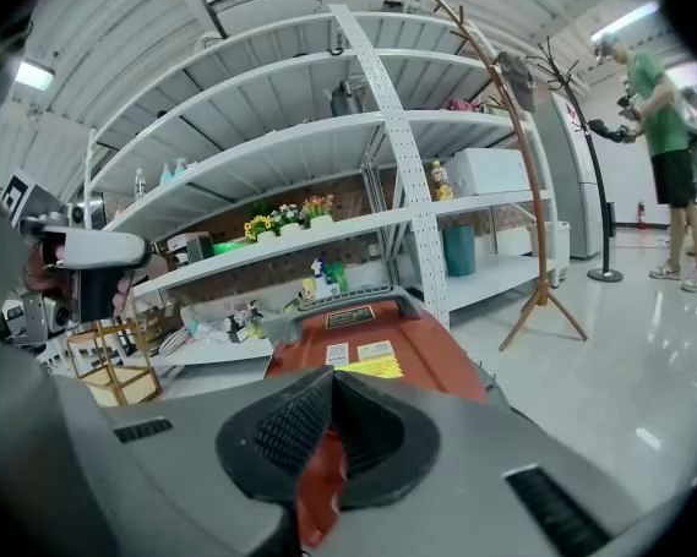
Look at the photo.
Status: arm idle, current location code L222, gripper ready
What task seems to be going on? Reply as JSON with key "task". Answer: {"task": "handling a large red and grey object with a gripper"}
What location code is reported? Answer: L222
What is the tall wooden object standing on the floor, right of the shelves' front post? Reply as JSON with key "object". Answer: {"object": "coat rack"}
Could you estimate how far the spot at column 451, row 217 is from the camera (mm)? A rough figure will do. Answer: 1398 millimeters
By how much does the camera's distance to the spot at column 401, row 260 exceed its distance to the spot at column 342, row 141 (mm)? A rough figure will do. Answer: 554 millimeters
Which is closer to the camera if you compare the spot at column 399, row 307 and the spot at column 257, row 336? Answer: the spot at column 399, row 307
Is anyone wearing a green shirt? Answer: Yes, a person on the right.
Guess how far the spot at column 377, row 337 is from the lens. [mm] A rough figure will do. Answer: 177 millimeters
